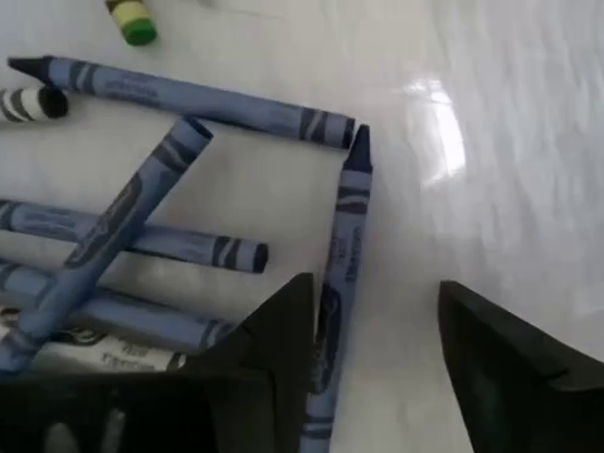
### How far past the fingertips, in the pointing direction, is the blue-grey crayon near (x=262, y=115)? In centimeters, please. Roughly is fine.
1 cm.

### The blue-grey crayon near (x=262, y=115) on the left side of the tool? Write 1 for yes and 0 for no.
1

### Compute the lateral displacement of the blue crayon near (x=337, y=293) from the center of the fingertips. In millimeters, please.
Left: 12 mm.

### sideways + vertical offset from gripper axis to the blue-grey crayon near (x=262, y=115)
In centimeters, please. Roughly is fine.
Left: 3 cm, up: 5 cm.

